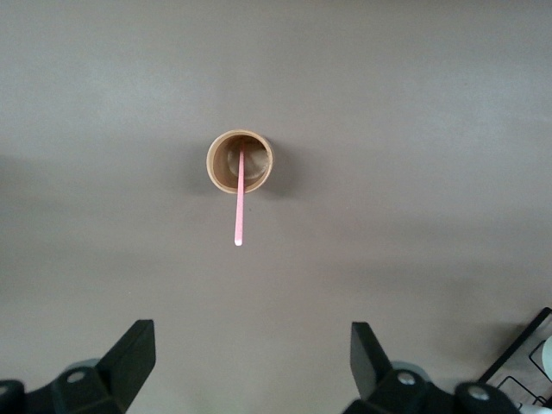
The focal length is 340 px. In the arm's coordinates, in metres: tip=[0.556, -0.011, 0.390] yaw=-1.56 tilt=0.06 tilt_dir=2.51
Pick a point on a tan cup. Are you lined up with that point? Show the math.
Tan cup: pixel (222, 161)
Going straight down, the gripper lands at: (277, 205)
Error right in the picture ≈ -0.076 m
Error up in the picture ≈ 0.074 m
Picture right, in the arm's axes = (cos(yaw), sin(yaw)) = (cos(-1.56), sin(-1.56)) = (0.011, -1.000)
Picture up, in the arm's axes = (-sin(yaw), cos(yaw)) = (1.000, 0.011)
Move = error right · picture right + error up · picture up = -0.076 · (0.011, -1.000) + 0.074 · (1.000, 0.011) = (0.073, 0.077) m
New position = tip + move = (0.556, -0.011) + (0.073, 0.077) = (0.629, 0.066) m
Distance to move = √(0.073² + 0.077²) = 0.106 m
Lined up (within 0.02 m)? 0.106 ≥ 0.02, so no
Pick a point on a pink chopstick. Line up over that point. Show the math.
Pink chopstick: pixel (238, 235)
Going straight down, the gripper lands at: (277, 205)
Error right in the picture ≈ -0.036 m
Error up in the picture ≈ 0.001 m
Picture right, in the arm's axes = (cos(yaw), sin(yaw)) = (cos(-1.56), sin(-1.56)) = (0.011, -1.000)
Picture up, in the arm's axes = (-sin(yaw), cos(yaw)) = (1.000, 0.011)
Move = error right · picture right + error up · picture up = -0.036 · (0.011, -1.000) + 0.001 · (1.000, 0.011) = (0.001, 0.036) m
New position = tip + move = (0.556, -0.011) + (0.001, 0.036) = (0.557, 0.025) m
Distance to move = √(0.001² + 0.036²) = 0.036 m
Lined up before the move (within 0.02 m)? 0.036 ≥ 0.02, so no
